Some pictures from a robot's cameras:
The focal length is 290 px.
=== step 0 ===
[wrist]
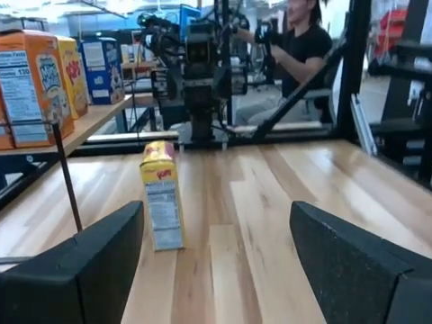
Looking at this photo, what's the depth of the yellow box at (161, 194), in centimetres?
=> Approx. 34.7 cm
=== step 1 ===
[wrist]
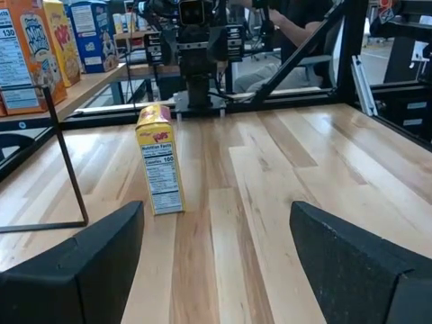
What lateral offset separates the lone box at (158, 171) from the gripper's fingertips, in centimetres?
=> Left by 5.4 cm
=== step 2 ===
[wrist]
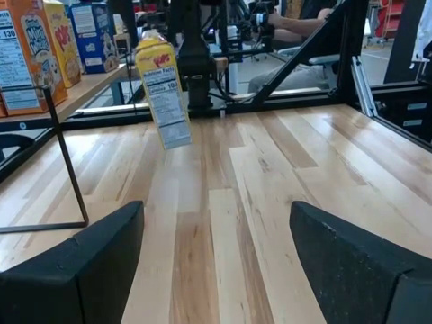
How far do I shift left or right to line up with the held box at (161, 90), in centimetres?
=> Left by 4.8 cm
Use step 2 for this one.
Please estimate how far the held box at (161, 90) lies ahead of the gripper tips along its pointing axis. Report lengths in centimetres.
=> Approx. 23.7 cm
